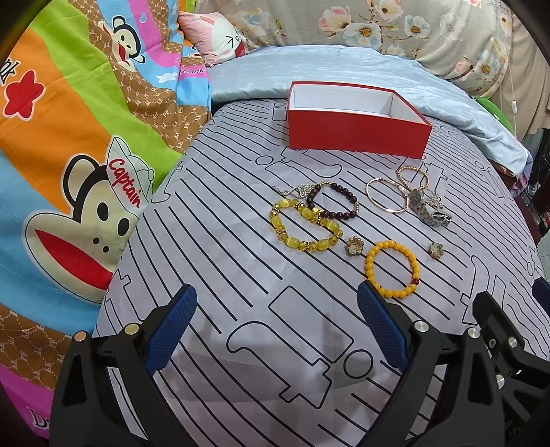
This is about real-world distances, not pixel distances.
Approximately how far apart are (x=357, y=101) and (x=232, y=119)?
274 millimetres

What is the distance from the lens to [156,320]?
7.3 centimetres

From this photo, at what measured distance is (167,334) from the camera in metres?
0.074

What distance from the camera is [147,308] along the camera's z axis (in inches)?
6.82

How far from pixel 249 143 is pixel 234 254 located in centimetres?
20.5

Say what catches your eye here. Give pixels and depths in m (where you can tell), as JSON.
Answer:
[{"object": "silver charm", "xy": [298, 191], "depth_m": 0.257}, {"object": "floral cover", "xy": [429, 28]}, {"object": "cartoon monkey quilt", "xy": [68, 178]}, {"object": "plain bangle", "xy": [387, 194]}, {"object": "dark bead bracelet", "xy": [333, 203]}, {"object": "pale blue blanket", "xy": [308, 71], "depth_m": 0.523}]

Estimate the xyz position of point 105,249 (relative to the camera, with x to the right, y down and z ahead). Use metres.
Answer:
(-0.214, 0.032, 0.201)

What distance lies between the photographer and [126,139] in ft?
0.798

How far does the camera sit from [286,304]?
0.174 metres

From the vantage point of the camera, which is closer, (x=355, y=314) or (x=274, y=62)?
(x=355, y=314)

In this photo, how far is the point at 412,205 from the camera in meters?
0.226

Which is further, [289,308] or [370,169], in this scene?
[370,169]

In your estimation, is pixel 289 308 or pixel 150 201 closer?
pixel 289 308

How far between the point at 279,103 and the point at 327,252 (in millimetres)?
388

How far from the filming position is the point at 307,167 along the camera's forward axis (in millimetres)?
279

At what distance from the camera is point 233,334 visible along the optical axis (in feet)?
0.525

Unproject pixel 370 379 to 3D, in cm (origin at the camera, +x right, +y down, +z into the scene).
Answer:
(7.7, 12.6, 12.3)

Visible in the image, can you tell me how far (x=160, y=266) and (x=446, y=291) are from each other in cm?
30.7
